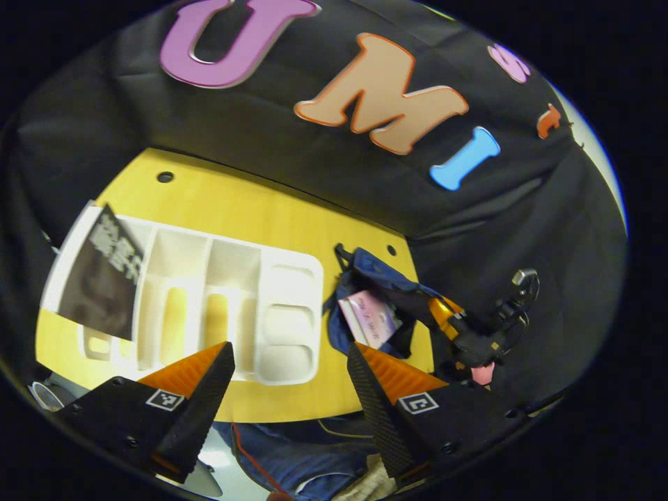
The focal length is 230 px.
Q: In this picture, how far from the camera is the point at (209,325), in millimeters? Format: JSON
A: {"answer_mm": 367}
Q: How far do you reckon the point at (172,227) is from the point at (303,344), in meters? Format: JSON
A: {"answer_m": 0.278}
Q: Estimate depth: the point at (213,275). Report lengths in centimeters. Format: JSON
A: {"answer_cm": 37.1}
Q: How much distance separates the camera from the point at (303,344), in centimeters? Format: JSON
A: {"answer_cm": 31.5}
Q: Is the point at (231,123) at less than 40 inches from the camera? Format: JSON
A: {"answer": true}
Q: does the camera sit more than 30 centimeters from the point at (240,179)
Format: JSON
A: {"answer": true}
